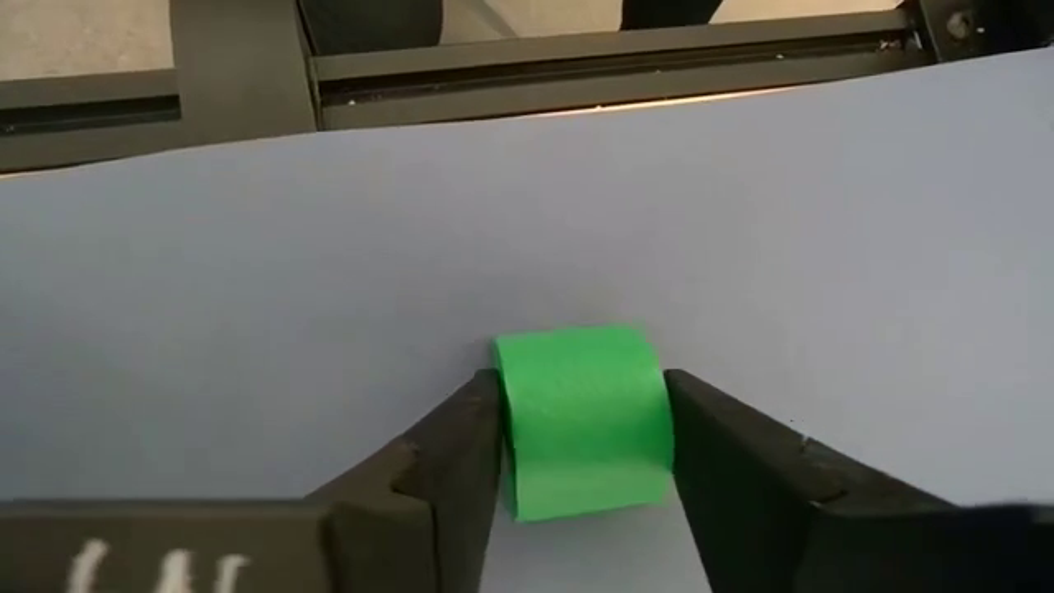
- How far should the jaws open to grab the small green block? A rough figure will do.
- Approx. 3 centimetres
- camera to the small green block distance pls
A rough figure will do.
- Approx. 9 centimetres
